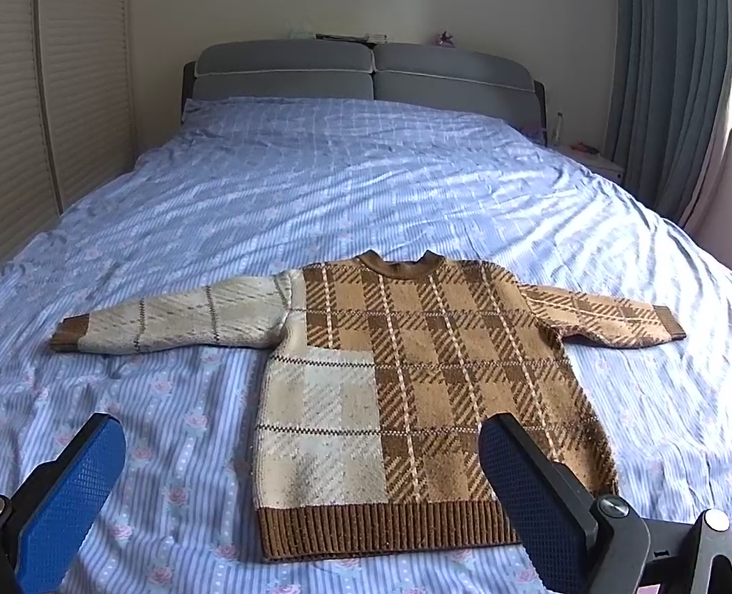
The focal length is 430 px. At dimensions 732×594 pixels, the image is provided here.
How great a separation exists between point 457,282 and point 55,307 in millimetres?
620

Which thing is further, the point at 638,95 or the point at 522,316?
the point at 638,95

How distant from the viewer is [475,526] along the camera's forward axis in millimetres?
347

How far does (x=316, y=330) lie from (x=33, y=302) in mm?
462

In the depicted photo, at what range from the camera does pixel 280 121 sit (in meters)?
1.558

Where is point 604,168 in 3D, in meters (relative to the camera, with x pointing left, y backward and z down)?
(-1.440, -2.186, -0.739)

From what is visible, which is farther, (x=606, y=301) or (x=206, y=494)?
(x=606, y=301)

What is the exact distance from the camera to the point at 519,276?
0.698 meters

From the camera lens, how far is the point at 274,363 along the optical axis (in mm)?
466

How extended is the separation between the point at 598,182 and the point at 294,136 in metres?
1.143

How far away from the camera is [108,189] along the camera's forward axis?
944mm

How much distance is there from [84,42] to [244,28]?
2.912 feet

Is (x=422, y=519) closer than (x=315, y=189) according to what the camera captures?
Yes

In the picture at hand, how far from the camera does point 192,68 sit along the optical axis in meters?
1.872

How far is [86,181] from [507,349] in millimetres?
2011

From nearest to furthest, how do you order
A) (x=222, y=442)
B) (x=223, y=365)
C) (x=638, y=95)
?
1. (x=222, y=442)
2. (x=223, y=365)
3. (x=638, y=95)

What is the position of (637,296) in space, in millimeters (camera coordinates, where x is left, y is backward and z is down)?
(-509, -682, -1)

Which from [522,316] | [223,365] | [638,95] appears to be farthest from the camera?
[638,95]

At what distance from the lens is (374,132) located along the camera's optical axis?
1.486 m

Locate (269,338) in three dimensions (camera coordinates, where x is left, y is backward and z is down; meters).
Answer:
(0.115, -0.501, 0.049)

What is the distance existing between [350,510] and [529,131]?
2.154 meters

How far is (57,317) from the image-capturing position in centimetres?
50.8

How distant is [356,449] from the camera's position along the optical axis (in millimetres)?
401
